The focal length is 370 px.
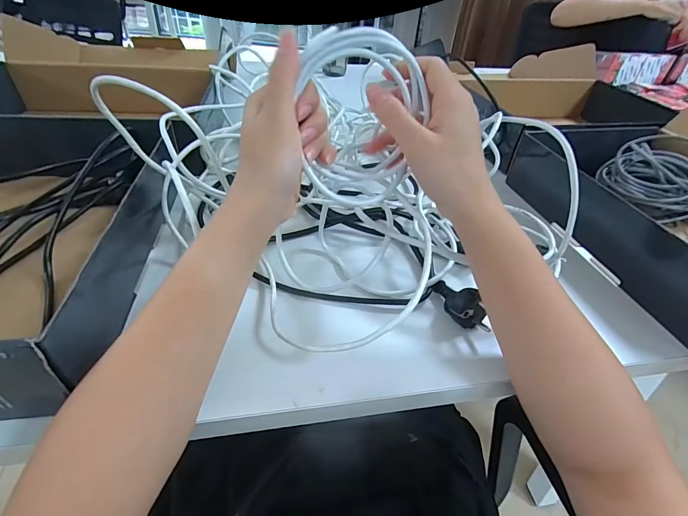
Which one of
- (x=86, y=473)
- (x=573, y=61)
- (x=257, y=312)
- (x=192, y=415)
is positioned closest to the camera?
(x=86, y=473)

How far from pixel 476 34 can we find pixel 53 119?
6.344 ft

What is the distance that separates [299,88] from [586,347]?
0.871ft

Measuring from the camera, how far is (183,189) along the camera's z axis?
1.257 ft

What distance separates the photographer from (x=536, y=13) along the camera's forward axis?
1564mm

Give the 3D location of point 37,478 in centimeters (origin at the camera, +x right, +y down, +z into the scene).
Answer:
(-15.7, 11.3, 18.8)

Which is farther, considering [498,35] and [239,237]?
[498,35]

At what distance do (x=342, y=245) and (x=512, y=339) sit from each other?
0.661 feet

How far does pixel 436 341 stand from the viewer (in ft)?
1.048

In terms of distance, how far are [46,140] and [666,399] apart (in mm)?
1666

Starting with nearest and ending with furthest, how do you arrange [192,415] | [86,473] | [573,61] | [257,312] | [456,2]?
[86,473], [192,415], [257,312], [573,61], [456,2]

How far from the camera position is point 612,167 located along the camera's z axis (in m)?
0.527

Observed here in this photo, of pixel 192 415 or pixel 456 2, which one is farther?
pixel 456 2

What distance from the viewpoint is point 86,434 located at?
7.62 inches

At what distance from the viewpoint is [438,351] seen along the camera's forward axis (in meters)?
0.313

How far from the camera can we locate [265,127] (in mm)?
231

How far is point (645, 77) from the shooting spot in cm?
104.5

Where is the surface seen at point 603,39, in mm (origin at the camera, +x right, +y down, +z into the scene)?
(880, -740, 1240)

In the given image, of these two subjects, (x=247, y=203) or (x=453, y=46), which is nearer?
(x=247, y=203)

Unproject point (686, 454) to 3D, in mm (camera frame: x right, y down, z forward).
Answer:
(1020, 586, 1090)

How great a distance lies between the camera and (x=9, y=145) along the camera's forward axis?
0.460 m

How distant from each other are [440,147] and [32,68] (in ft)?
2.496

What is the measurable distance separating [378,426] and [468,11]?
200.6cm
